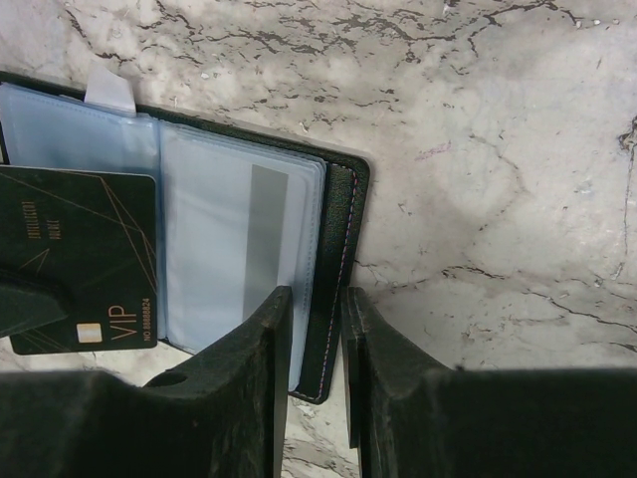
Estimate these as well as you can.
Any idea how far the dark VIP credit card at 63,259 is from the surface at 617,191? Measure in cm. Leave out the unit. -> 17.9
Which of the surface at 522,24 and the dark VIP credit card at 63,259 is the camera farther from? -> dark VIP credit card at 63,259
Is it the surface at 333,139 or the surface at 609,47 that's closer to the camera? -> surface at 609,47
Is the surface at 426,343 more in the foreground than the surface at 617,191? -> nope
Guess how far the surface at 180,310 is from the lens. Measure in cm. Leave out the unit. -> 17.7
